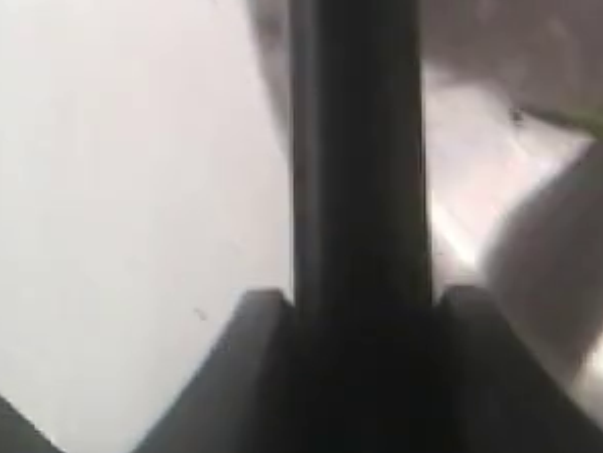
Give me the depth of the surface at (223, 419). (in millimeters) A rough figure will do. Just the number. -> 89
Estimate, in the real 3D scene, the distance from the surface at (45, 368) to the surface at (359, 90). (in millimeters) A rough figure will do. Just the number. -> 351
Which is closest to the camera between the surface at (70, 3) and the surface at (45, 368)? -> surface at (70, 3)
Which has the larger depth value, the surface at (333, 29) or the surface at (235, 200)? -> surface at (235, 200)
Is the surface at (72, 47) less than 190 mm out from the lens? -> No.
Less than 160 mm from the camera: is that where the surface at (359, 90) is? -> Yes.
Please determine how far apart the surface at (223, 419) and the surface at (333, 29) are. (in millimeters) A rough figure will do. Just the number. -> 41
